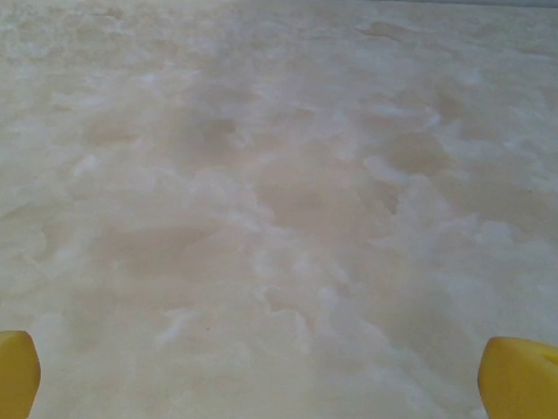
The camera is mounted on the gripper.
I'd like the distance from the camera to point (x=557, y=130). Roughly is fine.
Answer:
About 28 cm.
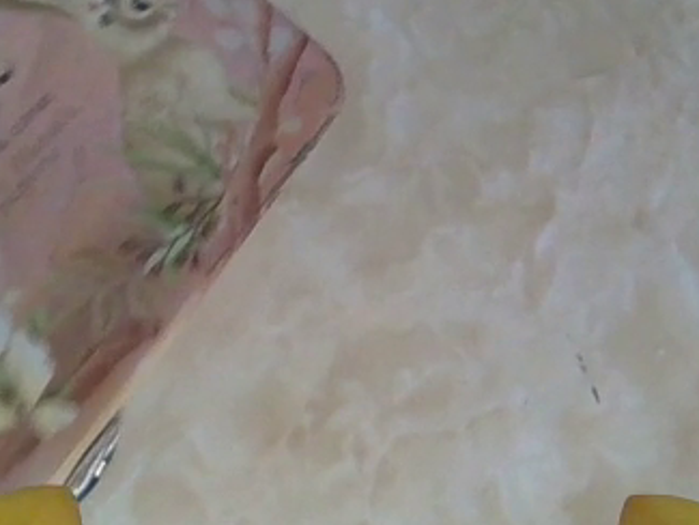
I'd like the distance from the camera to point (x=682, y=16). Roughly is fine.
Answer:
About 42 cm.
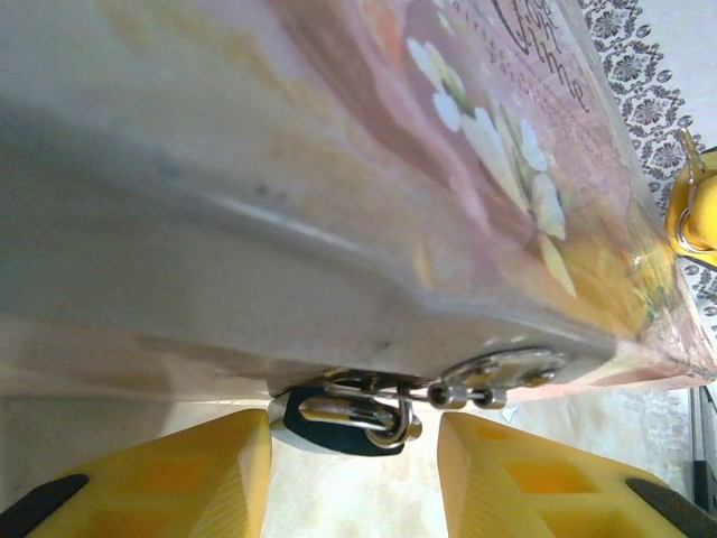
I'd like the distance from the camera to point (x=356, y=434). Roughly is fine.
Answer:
About 9 cm.
